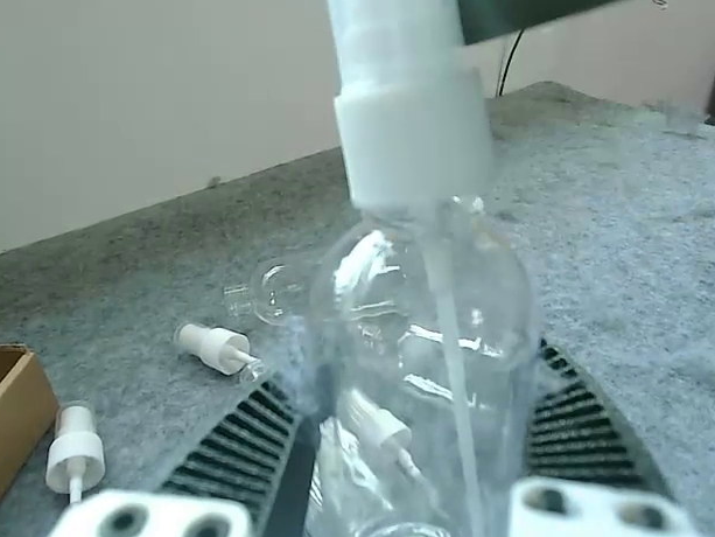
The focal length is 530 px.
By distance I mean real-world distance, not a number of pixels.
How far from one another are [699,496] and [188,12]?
0.454 metres

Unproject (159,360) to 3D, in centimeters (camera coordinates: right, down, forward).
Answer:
(-11.5, 5.3, 30.6)

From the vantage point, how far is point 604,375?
0.281m

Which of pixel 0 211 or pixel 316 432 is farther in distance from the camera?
pixel 0 211

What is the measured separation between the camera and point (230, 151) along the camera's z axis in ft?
1.618

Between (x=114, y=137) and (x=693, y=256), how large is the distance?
1.460ft

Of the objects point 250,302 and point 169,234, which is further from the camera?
point 169,234

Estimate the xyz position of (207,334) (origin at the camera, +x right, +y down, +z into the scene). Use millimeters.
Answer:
(-84, 37, 293)

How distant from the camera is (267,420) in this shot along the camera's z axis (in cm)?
10.1

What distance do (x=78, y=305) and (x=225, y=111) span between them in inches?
8.49

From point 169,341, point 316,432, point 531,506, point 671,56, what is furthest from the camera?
point 671,56

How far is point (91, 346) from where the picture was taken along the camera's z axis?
1.046ft

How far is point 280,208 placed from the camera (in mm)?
450

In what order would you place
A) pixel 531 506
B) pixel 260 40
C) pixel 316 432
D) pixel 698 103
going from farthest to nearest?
pixel 698 103
pixel 260 40
pixel 316 432
pixel 531 506

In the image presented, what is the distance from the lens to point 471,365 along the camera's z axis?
0.318ft

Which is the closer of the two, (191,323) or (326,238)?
(191,323)

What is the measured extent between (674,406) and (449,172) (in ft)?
0.783

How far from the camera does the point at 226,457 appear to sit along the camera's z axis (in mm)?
89

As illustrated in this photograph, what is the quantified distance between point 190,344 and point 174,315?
5.1 cm

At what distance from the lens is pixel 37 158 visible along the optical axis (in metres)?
0.402

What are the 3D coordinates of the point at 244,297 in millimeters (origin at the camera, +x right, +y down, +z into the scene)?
(-75, 19, 351)

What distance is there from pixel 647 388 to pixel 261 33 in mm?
402

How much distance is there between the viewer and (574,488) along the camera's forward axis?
0.252ft
